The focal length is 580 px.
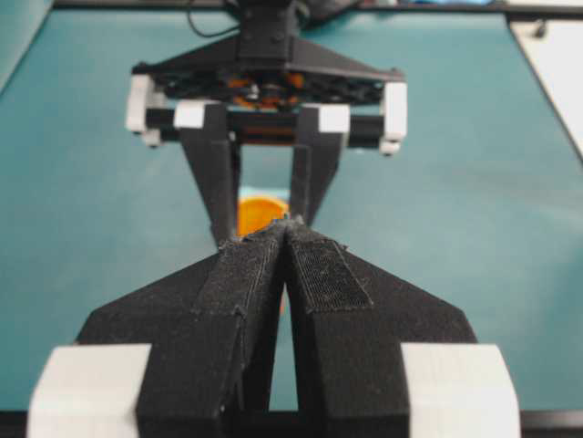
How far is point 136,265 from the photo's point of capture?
456mm

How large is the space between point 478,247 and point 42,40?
2.098 ft

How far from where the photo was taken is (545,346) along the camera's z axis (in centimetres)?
39.9

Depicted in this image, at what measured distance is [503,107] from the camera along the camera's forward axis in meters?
0.658

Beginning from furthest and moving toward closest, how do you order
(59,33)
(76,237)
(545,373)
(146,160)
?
1. (59,33)
2. (146,160)
3. (76,237)
4. (545,373)

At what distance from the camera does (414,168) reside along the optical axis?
0.564 meters

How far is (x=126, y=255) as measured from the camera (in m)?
0.464

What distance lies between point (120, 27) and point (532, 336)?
675 millimetres

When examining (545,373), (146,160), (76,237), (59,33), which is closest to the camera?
(545,373)

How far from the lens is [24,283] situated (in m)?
0.439

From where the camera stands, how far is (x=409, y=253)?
18.54 inches

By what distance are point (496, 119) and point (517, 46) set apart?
0.202m

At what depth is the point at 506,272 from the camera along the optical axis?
0.455m

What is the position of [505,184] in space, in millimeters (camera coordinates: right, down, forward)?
(211, -29, 546)

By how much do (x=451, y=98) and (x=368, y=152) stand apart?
0.158m

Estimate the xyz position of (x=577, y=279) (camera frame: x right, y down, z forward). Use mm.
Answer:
(231, 50, 450)

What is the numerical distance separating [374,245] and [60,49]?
0.530 meters

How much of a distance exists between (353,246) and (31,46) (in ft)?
1.824

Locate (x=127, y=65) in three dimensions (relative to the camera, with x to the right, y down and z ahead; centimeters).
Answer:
(-19.3, -18.9, 73.0)

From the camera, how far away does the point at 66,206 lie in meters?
0.512

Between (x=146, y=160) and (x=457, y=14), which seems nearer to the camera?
(x=146, y=160)

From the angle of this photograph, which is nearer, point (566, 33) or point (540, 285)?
point (540, 285)

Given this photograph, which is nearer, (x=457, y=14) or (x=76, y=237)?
(x=76, y=237)
